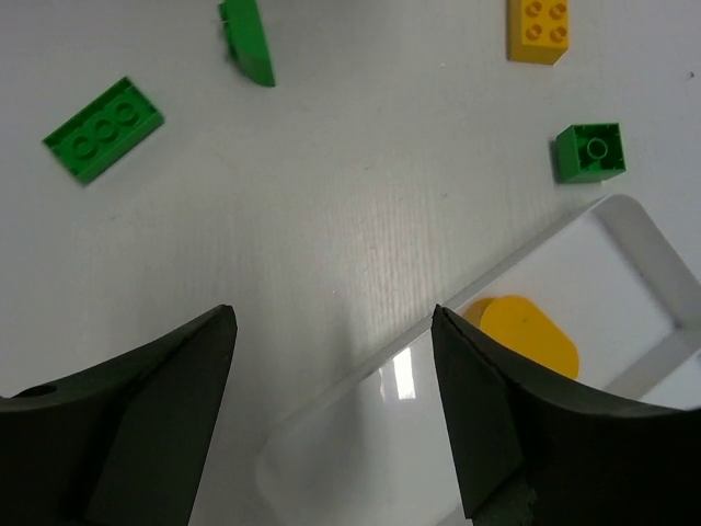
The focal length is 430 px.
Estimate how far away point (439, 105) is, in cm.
28.2
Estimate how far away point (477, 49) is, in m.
0.288
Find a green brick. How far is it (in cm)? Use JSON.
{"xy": [121, 117], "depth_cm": 26.0}
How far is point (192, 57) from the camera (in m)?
0.274
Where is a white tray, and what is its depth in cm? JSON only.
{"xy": [362, 459], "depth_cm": 25.2}
